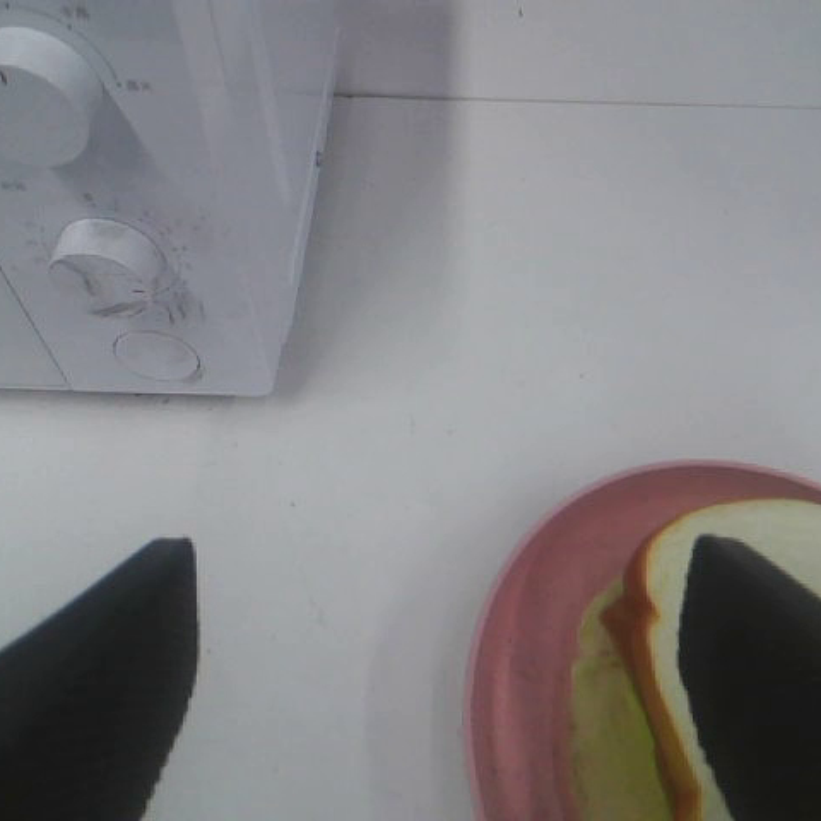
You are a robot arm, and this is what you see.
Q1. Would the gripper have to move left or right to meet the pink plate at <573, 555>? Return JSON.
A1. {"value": "right"}

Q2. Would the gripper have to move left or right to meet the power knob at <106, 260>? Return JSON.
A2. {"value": "left"}

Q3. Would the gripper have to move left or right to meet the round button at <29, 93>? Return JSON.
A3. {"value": "left"}

